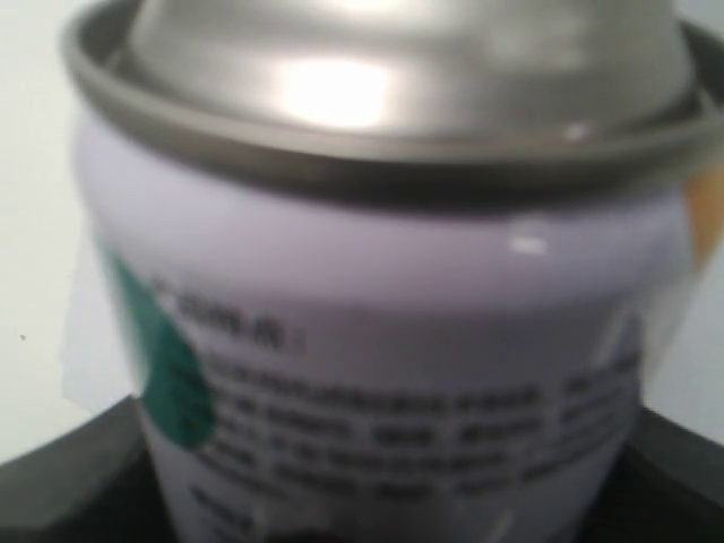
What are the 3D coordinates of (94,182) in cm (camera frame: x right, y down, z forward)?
(-8.0, -1.9, 16.9)

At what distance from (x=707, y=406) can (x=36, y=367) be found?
212 millimetres

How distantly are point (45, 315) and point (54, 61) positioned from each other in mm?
87

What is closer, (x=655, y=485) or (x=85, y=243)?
(x=655, y=485)

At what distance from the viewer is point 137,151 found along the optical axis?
0.542ft

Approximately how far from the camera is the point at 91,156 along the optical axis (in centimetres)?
17.1

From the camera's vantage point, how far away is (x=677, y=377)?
0.129m

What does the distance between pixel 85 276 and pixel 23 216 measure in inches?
1.19

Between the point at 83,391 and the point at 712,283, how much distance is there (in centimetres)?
19.7

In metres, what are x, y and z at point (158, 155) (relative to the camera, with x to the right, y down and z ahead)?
(-0.058, -0.026, 0.162)

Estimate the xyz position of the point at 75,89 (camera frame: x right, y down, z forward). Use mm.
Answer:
(-87, -48, 171)

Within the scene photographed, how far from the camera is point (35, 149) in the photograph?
18.1cm

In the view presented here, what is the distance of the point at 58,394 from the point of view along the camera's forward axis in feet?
0.673

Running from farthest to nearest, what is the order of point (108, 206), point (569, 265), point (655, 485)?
point (108, 206) > point (569, 265) > point (655, 485)

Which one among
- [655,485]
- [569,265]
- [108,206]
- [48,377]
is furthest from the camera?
[48,377]

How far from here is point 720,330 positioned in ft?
0.404

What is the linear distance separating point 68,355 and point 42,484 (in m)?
0.151

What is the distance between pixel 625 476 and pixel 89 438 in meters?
0.070

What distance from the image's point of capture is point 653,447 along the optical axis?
7.4cm

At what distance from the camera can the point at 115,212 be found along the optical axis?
0.534ft

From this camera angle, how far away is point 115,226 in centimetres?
16.3

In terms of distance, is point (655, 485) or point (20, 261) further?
point (20, 261)
